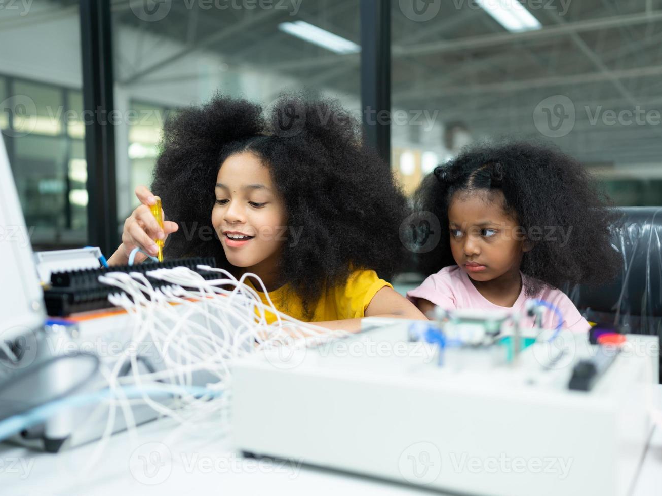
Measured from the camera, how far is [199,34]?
278 inches

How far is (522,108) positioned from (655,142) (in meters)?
2.22

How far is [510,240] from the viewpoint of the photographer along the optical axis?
1.24m

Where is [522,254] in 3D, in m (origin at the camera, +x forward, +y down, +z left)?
(1.30, 0.02, -0.45)

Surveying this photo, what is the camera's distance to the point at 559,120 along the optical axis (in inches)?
332

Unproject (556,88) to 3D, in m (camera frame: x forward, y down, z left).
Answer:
(8.46, -2.44, -3.45)

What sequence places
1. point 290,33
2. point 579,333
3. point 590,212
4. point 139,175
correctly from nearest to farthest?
1. point 579,333
2. point 590,212
3. point 139,175
4. point 290,33

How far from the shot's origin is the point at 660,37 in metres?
6.66

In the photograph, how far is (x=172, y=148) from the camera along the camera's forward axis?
1.31 m

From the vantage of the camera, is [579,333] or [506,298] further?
[506,298]

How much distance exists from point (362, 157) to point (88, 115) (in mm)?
1713

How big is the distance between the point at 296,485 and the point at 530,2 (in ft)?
15.3

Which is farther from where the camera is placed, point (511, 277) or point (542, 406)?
point (511, 277)

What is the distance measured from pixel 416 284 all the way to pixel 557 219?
1335 mm

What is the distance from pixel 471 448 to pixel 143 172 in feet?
16.0

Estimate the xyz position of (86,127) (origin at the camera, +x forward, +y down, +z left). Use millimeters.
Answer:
(2443, -539, 1094)

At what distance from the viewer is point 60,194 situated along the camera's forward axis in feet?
17.7

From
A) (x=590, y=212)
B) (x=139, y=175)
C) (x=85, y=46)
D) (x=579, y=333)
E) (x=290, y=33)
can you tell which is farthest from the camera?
(x=290, y=33)

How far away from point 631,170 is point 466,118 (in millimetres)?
3338

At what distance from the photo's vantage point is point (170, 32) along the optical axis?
7.08 m

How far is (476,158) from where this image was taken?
132 cm

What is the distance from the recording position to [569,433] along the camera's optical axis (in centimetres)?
41

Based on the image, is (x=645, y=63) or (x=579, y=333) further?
(x=645, y=63)
